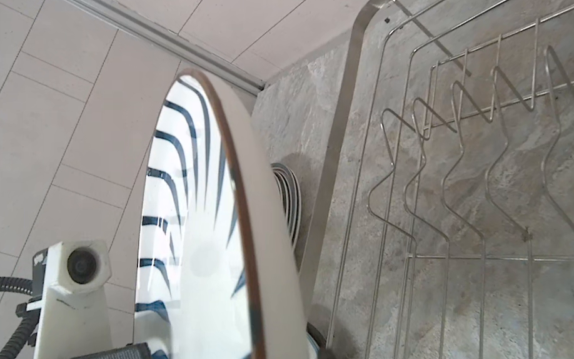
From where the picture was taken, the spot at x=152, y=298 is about 23 cm away.
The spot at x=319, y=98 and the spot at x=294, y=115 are 7 cm apart.
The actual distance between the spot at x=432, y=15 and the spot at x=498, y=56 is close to 13 cm.
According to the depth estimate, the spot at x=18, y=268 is 71 cm from the camera.
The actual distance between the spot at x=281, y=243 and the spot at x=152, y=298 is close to 17 cm.
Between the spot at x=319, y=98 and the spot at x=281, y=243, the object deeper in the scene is the spot at x=319, y=98.
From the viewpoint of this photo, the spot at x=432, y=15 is 47 cm away.
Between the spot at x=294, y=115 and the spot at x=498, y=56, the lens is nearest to the spot at x=498, y=56.
